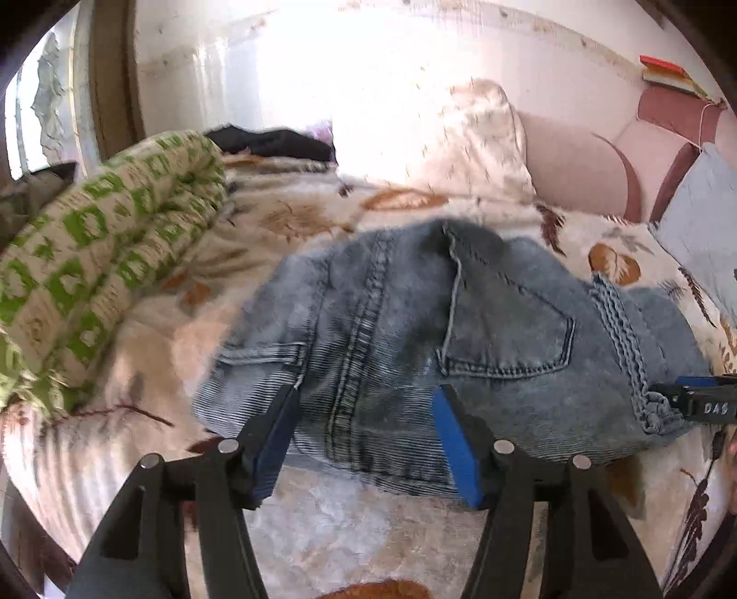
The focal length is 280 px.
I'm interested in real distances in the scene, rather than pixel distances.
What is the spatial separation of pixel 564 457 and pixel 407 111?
1.745ft

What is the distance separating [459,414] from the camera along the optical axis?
0.09 metres

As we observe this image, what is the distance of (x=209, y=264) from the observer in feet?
0.94

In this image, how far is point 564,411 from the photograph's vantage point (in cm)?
12.8

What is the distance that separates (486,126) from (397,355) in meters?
0.50

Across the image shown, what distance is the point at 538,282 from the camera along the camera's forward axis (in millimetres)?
208

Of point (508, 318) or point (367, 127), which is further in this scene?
point (367, 127)

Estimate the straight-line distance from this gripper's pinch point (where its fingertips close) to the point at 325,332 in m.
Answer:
0.04

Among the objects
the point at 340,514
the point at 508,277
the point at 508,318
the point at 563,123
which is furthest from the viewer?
the point at 563,123

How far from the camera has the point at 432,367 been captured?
143 mm

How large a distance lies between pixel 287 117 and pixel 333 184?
485 millimetres

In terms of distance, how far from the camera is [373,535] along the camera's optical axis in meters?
0.11

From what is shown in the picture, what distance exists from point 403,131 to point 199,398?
18.96 inches

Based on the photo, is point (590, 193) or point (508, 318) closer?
point (508, 318)

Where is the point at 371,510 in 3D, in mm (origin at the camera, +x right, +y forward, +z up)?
(4, 119, -97)

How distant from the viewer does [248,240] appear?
325 mm

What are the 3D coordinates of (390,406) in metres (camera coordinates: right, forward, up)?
(0.013, 0.130, -0.042)

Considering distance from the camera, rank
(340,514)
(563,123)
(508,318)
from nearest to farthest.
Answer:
(340,514) < (508,318) < (563,123)

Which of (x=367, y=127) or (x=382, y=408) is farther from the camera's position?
(x=367, y=127)

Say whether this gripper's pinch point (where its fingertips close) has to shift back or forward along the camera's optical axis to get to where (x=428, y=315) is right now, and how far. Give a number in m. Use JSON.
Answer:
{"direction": "forward", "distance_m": 0.024}

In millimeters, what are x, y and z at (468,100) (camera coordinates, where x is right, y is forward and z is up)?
(207, 411, 430)

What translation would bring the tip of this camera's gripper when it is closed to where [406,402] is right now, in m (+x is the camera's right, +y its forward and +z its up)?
(0.021, 0.001, -0.006)

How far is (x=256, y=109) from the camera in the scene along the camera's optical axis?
68.5 cm

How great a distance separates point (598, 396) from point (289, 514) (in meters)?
0.20

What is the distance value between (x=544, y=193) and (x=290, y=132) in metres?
0.56

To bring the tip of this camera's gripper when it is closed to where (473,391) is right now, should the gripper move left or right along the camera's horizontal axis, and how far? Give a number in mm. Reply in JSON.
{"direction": "right", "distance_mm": 59}

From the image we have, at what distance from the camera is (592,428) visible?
117 millimetres
